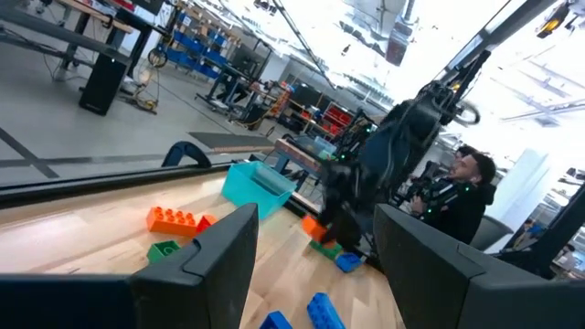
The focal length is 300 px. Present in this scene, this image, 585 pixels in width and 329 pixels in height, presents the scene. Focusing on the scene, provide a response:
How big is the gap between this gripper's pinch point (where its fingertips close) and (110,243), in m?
0.34

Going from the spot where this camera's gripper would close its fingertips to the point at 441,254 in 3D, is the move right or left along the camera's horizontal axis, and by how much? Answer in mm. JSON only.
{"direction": "right", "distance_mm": 24}

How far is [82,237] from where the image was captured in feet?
1.09

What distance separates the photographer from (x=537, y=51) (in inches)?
128.76

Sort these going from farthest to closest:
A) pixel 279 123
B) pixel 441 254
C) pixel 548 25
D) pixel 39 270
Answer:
pixel 279 123, pixel 548 25, pixel 39 270, pixel 441 254

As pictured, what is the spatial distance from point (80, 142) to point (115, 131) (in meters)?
0.58

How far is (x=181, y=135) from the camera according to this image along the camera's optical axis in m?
3.91

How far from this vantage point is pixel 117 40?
3449 millimetres

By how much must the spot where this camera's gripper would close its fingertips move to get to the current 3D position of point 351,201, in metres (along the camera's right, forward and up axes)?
(0.080, 0.360, -0.035)

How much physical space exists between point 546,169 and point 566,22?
226.6 cm

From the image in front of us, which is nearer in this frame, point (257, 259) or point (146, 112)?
point (257, 259)

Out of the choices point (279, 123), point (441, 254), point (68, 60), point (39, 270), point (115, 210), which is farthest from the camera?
point (279, 123)

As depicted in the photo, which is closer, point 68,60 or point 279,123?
point 68,60

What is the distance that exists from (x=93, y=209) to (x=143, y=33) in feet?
13.14

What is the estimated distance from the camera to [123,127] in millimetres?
3147

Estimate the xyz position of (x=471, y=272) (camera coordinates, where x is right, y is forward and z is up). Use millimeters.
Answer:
(37, 61, -22)

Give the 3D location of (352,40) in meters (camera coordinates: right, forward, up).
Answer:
(0.941, 4.806, 2.061)

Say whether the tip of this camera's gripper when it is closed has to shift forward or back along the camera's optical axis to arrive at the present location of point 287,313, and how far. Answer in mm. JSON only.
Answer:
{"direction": "forward", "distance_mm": 299}

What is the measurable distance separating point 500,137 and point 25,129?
537.9 cm

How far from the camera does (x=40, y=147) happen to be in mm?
2038

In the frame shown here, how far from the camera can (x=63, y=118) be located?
8.547 ft

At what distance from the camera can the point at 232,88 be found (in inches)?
209.92

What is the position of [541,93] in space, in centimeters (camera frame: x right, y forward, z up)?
(326.0, 386.7, 97.1)

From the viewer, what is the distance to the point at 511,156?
4.26 meters

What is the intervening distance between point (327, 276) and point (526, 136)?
15.977 feet

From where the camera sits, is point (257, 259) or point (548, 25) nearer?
point (257, 259)

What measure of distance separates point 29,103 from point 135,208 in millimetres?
2973
